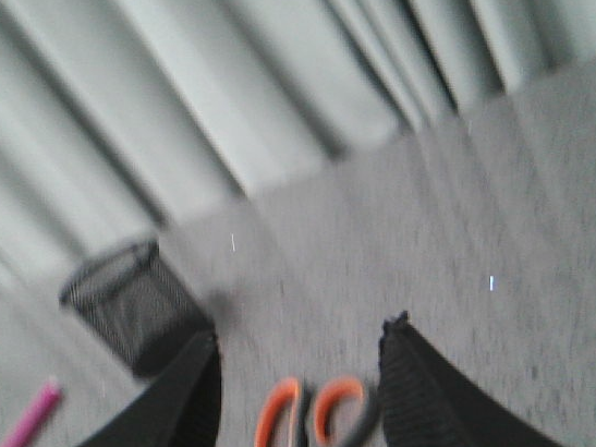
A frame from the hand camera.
camera to the spot at x=365, y=424 distance pls
Roughly is fine. Reply in plain English. Answer: Roughly 292mm from the viewpoint.
Is it the case that the spot at x=7, y=399 lies farther from the camera than the spot at x=119, y=122? Answer: no
Which object, the spot at x=269, y=13 or the spot at x=571, y=158, has more distance to the camera? Reply in plain English. Answer: The spot at x=269, y=13, by depth.
